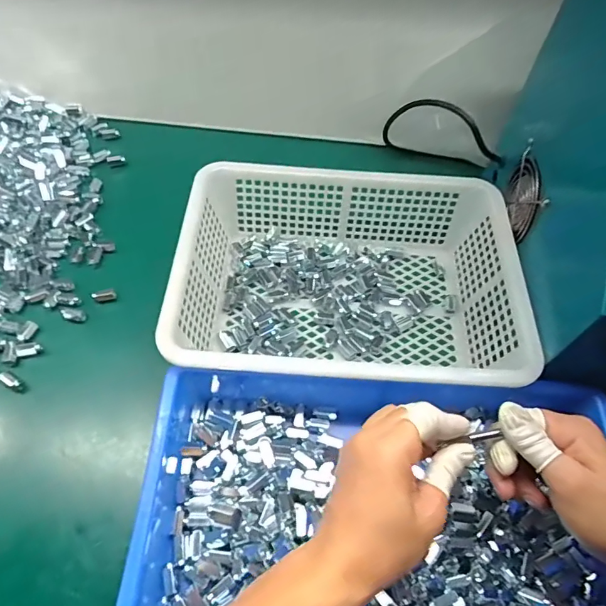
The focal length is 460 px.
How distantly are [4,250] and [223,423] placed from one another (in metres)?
0.318

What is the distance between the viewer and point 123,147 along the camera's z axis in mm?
613

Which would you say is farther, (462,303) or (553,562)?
(462,303)

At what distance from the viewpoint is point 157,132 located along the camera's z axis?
2.066ft

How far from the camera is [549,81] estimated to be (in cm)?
45.2

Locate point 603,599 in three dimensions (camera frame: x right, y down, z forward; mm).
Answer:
(229, 226, 353)

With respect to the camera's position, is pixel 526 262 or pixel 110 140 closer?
pixel 526 262

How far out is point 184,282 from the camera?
0.413 metres

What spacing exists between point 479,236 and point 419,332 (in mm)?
119

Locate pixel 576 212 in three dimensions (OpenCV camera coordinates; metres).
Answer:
(0.286, -0.094, 0.483)

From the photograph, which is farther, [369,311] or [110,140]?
[110,140]

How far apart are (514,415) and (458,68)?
51.8 cm

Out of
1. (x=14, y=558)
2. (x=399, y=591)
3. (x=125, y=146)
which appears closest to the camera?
(x=399, y=591)

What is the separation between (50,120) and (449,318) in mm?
569

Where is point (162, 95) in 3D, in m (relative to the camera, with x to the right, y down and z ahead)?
(-0.187, -0.276, 0.614)

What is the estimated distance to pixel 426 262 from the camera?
0.529m

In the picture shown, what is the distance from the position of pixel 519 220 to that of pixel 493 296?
0.079 metres

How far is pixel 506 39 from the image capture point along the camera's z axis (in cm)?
52.4

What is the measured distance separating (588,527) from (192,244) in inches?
14.63

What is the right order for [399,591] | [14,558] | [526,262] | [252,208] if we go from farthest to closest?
[252,208] > [526,262] > [14,558] > [399,591]

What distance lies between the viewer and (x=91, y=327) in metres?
0.472

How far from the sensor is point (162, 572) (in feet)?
1.140

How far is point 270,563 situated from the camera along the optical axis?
0.348m
